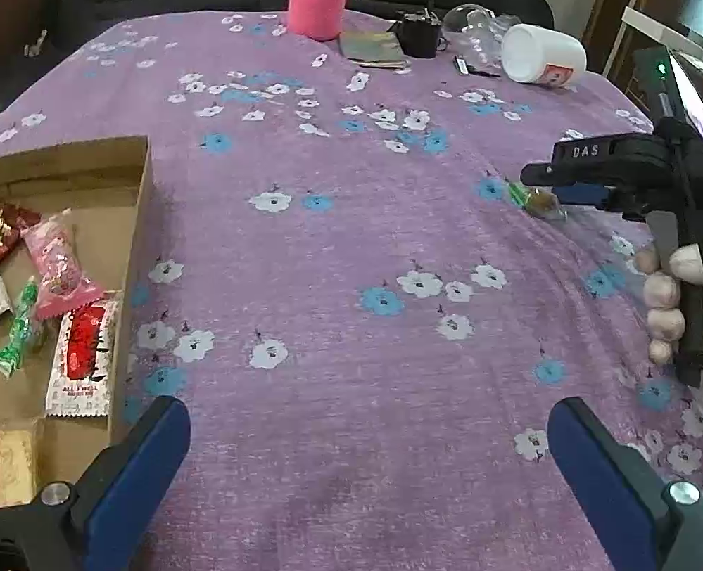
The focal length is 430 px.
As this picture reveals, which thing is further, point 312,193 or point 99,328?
point 312,193

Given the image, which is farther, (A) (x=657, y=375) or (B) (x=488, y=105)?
(B) (x=488, y=105)

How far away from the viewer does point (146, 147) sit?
0.265 meters

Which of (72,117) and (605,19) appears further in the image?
(605,19)

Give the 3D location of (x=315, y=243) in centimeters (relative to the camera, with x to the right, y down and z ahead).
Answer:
(-2.3, -2.6, 27.2)

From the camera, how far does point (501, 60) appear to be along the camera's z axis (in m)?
0.532

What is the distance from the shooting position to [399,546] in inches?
6.28

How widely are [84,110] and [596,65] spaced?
1.716 metres

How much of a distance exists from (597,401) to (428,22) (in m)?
0.514

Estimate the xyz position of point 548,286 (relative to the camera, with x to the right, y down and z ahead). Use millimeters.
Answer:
(133, 1, 272)

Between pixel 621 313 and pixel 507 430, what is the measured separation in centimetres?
13.9

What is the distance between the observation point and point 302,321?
23.2 cm

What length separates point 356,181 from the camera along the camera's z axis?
0.316m

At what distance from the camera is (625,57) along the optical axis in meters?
1.129

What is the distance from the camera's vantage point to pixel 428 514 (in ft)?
0.559

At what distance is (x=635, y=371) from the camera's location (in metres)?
0.231

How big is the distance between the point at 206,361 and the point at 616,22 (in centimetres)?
179.0

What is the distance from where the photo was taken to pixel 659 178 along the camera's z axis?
195mm

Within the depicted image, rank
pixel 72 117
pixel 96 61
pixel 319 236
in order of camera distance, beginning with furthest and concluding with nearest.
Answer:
pixel 96 61, pixel 72 117, pixel 319 236

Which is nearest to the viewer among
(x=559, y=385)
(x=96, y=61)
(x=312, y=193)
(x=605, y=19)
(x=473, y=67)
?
(x=559, y=385)

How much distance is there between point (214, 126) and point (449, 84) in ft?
0.955

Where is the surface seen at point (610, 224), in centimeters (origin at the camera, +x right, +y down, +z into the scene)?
(23.1, -5.4, 33.5)

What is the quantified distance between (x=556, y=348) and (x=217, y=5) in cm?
147.1
